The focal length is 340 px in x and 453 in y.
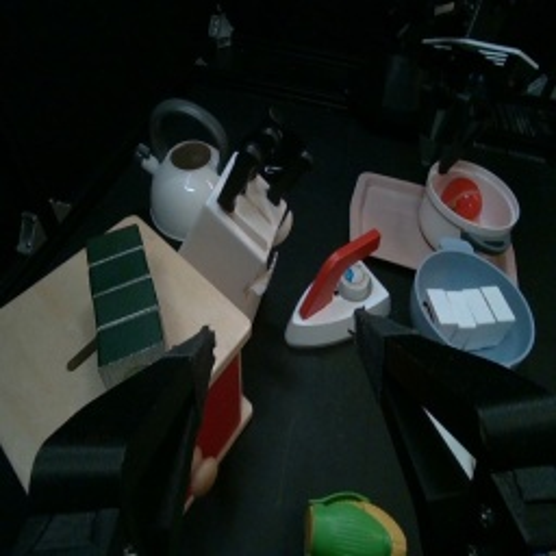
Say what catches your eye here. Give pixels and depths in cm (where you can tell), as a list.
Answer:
- toy iron (335, 294)
- wooden cutting board (90, 350)
- white kettle (187, 177): 45.6 cm

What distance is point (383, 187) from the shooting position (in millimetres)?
595

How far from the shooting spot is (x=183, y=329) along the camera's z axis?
272 millimetres

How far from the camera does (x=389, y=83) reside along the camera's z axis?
67.1cm

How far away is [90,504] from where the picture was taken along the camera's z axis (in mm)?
60
